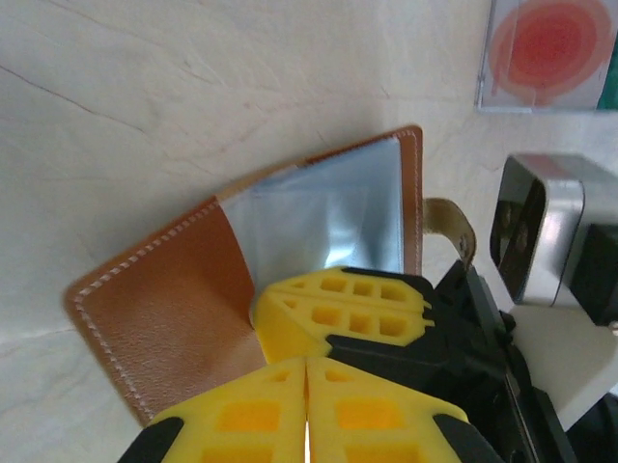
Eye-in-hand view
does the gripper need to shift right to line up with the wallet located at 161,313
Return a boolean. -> False
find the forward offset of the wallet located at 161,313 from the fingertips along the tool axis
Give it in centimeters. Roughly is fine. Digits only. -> 3
